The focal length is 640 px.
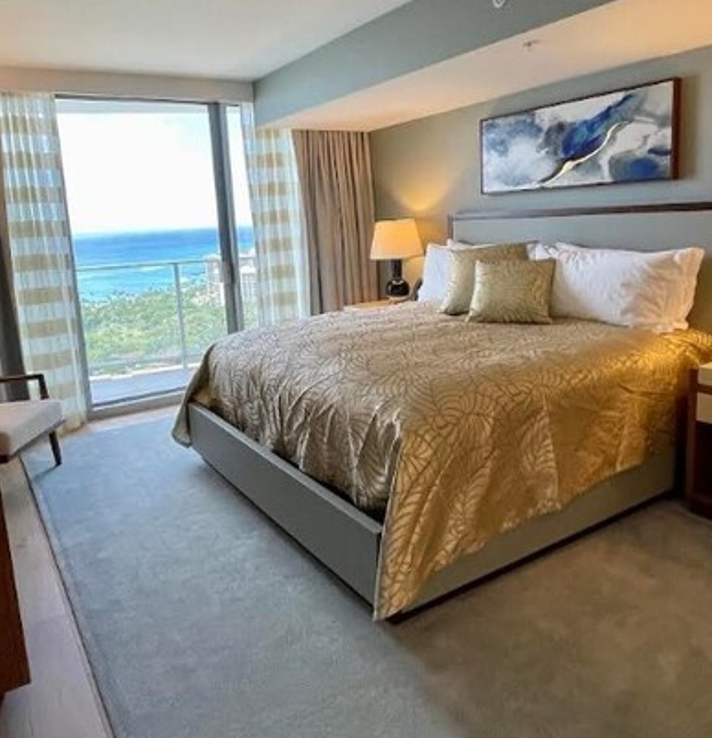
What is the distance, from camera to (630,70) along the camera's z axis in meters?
3.36

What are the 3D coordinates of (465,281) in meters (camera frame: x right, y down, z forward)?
(0.65, -0.52, 3.77)

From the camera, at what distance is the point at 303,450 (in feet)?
8.52

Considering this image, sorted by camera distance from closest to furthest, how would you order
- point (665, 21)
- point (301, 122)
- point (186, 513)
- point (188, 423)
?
1. point (665, 21)
2. point (186, 513)
3. point (188, 423)
4. point (301, 122)

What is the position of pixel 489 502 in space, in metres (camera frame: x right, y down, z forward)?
(0.47, 0.47, 2.29)

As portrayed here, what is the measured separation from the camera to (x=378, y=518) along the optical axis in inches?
87.7

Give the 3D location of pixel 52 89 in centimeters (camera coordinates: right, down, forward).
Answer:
(-202, -186, 410)

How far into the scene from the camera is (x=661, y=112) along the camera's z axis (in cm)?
323

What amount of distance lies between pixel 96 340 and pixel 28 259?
119cm

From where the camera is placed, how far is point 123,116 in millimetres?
5188

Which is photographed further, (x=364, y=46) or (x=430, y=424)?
(x=364, y=46)

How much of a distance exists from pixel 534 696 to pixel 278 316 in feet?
12.7

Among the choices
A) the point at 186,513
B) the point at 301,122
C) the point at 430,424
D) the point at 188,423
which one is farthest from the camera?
the point at 301,122

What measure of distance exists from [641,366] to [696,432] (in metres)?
0.38

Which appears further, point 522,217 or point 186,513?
point 522,217

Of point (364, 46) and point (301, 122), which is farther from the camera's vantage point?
point (301, 122)

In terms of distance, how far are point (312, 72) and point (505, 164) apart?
1.40m

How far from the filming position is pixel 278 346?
124 inches

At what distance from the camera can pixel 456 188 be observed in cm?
466

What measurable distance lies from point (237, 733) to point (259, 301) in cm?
377

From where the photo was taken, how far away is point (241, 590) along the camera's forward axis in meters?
2.46

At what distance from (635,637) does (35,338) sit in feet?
13.1

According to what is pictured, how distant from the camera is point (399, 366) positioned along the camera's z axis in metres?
2.57
